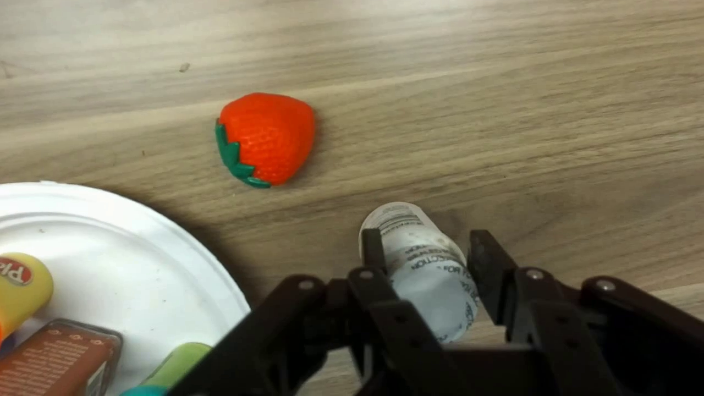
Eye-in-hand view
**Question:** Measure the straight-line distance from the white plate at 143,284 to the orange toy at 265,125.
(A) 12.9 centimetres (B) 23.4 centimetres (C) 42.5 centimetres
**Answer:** (A) 12.9 centimetres

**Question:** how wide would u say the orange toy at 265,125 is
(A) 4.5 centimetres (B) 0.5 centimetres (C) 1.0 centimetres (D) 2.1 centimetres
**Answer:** (A) 4.5 centimetres

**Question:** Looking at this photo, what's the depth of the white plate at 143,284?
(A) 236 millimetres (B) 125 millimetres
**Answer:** (A) 236 millimetres

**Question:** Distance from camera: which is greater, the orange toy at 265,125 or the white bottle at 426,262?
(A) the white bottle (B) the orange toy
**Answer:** (B) the orange toy

